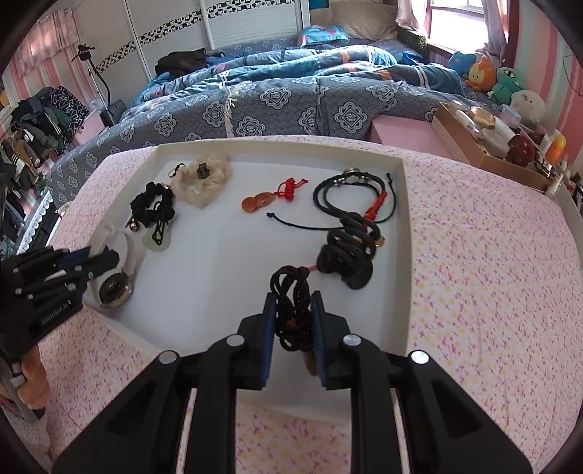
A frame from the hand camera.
Input: Measured from the camera, is the spot at (214, 335) farther than the spot at (393, 183)?
Output: nope
Input: How far from the camera would you say the spot at (105, 186) is? In centimeters, please. Just the number.
Output: 30.1
Input: Find how much deeper the spot at (254, 196) is than the spot at (251, 372) in this image. In centimeters, please. Just the number.
Output: 16.8
Input: Range to the spot at (325, 151)? In centimeters, please. Just the number.
Output: 22.9
